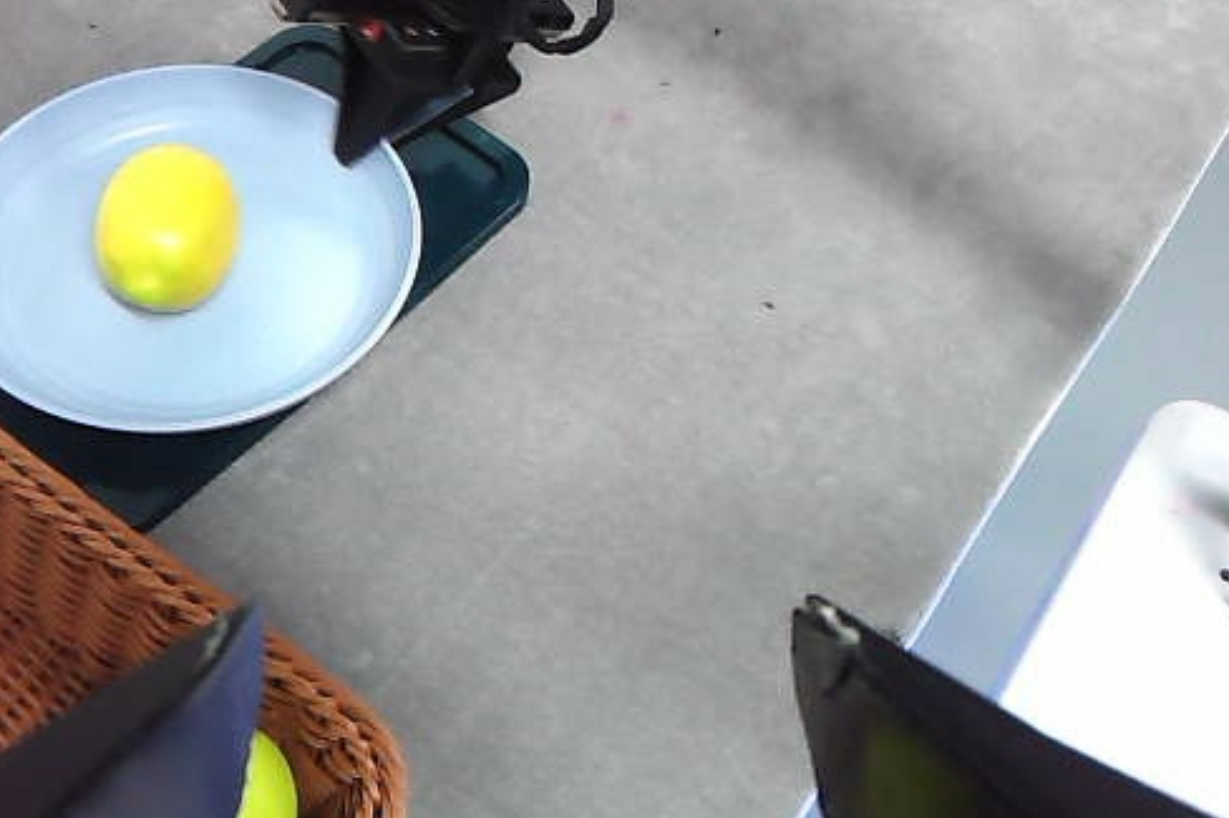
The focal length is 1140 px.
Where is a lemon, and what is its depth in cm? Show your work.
Pixel: (164, 222)
Edge pixels: (167, 144), (167, 310)
Size in the image = 310 − 144 = 166 px
True size ≈ 7.2 cm
Depth = focal length × true size ÷ size in the image = 1140 × 7.2 ÷ 166 = 49.4 cm
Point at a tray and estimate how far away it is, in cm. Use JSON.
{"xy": [462, 177], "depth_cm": 55.9}
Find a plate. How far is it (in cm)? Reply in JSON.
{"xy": [298, 305], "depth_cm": 51.0}
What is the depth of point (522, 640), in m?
0.439
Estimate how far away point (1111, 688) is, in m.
0.447
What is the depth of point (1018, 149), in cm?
60.0
